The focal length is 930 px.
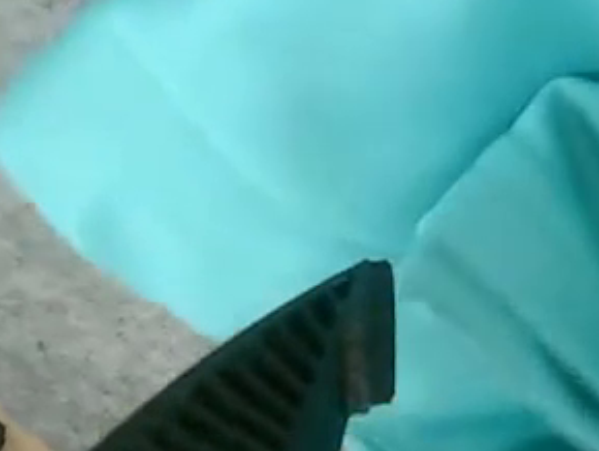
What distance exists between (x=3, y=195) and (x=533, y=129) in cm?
11.6

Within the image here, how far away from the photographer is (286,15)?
14.2 centimetres

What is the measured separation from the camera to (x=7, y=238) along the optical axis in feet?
0.690

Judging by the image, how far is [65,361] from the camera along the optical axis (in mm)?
232

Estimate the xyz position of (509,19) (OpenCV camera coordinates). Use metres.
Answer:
(0.030, -0.029, 0.129)

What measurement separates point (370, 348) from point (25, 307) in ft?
0.406

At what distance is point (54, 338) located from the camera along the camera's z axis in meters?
0.227

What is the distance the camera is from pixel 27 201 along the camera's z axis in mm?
202

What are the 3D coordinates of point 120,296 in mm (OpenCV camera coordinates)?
(-38, 15, 213)

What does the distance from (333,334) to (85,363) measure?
0.127 metres

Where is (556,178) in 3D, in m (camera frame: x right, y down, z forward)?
(0.038, -0.007, 0.135)

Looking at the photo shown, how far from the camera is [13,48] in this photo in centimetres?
17.8

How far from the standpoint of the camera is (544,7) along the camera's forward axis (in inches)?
5.00

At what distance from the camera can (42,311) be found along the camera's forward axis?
0.222m

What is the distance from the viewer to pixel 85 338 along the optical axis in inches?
8.83
